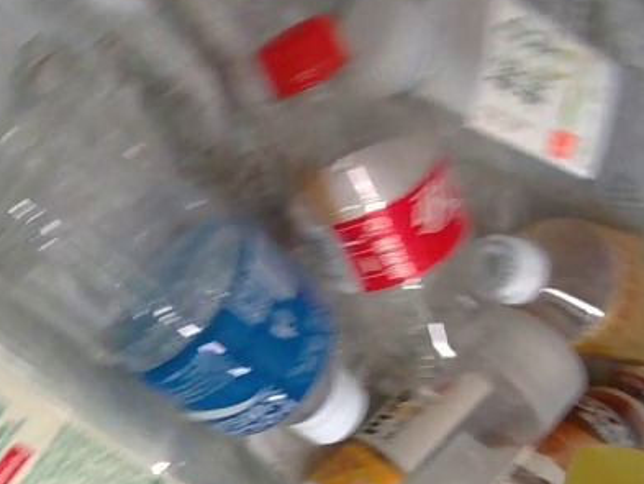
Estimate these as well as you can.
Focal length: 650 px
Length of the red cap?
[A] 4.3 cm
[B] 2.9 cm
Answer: B
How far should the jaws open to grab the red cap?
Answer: 2.1 cm
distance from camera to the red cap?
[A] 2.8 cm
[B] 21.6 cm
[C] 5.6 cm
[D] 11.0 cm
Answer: B
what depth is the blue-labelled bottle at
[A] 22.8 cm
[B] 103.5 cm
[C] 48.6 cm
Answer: A
